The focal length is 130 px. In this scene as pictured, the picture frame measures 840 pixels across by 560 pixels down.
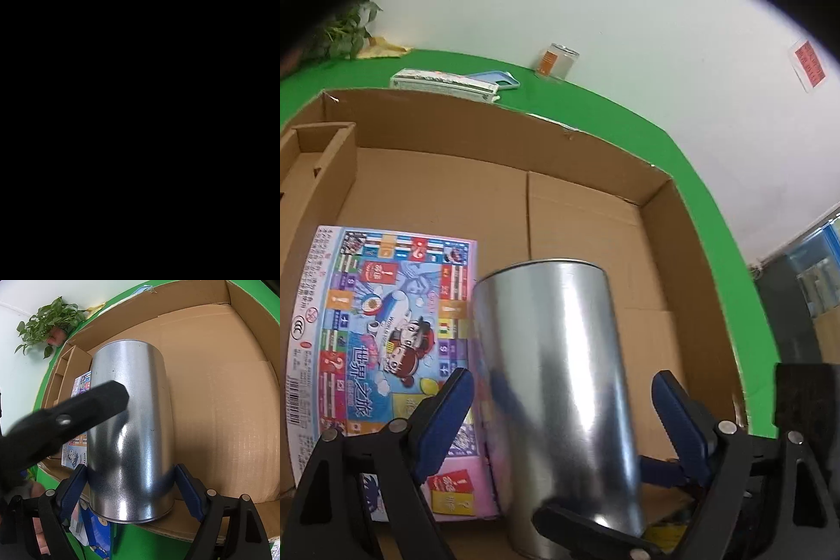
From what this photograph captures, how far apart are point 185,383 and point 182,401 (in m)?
0.02

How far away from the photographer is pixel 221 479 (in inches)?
4.13

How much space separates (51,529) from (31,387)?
41.81 inches

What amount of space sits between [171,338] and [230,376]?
0.365ft

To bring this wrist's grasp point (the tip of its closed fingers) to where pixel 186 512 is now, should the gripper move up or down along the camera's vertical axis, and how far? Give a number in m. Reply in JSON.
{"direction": "down", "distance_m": 0.038}

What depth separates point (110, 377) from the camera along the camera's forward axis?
0.347ft

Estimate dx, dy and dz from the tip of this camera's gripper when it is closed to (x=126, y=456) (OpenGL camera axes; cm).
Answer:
(-0.3, 2.1, 3.6)

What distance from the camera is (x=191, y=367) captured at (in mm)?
150

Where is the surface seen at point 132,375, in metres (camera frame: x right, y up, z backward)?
(-0.006, 0.036, -0.104)

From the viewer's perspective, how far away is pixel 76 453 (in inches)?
7.23

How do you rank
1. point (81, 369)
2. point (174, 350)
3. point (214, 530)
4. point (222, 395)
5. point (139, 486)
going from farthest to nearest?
point (81, 369)
point (174, 350)
point (222, 395)
point (139, 486)
point (214, 530)

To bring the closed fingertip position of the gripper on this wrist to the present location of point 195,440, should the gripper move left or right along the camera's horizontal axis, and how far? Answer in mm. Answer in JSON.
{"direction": "right", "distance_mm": 65}

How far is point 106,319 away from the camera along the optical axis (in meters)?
0.22

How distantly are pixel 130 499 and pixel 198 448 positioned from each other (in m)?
0.09

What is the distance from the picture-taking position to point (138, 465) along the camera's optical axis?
3.51 inches

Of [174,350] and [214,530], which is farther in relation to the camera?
[174,350]

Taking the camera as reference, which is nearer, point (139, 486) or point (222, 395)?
point (139, 486)

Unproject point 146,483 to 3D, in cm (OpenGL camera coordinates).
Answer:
(0.5, -4.5, -8.8)

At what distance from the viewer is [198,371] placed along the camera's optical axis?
14.3 cm

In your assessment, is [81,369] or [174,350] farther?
[81,369]

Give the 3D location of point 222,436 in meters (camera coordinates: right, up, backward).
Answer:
(0.082, -0.014, -0.114)

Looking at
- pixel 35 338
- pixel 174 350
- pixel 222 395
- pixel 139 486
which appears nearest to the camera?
pixel 139 486

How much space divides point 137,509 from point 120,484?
0.02 m

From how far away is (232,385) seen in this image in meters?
0.12

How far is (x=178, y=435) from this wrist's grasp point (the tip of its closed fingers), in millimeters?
60

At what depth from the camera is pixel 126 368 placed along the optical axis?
0.346ft

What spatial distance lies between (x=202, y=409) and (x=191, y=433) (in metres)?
0.03
